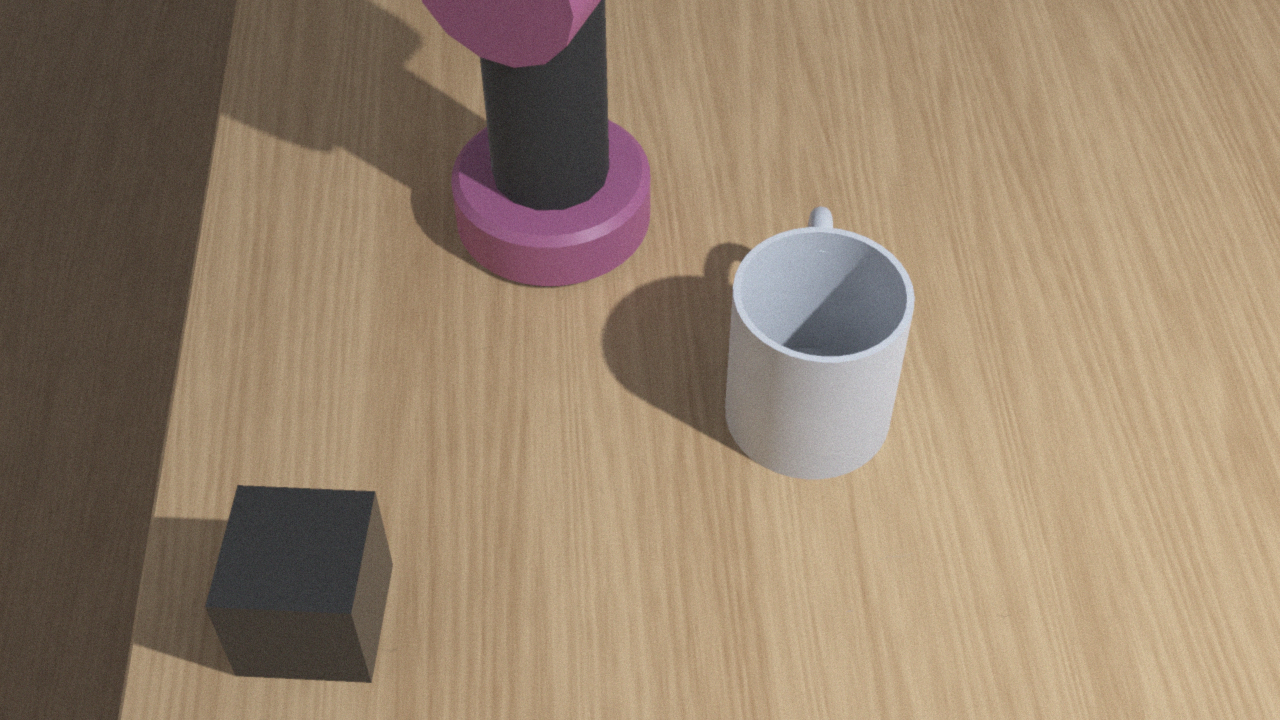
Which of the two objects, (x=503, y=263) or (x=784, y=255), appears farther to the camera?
(x=503, y=263)

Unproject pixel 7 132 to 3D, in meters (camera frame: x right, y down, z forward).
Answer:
(-0.791, -0.285, 1.926)

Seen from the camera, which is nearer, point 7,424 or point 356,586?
point 356,586

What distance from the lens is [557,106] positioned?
684 millimetres

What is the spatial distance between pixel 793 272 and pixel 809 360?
0.074 meters

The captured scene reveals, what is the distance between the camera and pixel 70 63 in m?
2.009

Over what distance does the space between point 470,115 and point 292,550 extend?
1.037 feet

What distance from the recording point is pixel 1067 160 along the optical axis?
80.6 cm

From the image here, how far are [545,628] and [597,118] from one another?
0.235 m

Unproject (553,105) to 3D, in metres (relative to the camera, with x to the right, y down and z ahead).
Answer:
(-0.038, -0.113, 0.684)

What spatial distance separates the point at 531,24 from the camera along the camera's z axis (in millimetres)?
629

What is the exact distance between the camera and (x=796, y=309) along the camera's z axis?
2.293ft

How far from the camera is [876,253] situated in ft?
2.151

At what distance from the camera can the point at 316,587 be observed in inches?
22.89

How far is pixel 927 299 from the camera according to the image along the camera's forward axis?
29.33 inches

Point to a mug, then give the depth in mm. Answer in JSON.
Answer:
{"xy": [824, 316], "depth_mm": 702}

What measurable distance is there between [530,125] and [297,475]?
0.187m

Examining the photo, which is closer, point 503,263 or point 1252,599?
point 1252,599
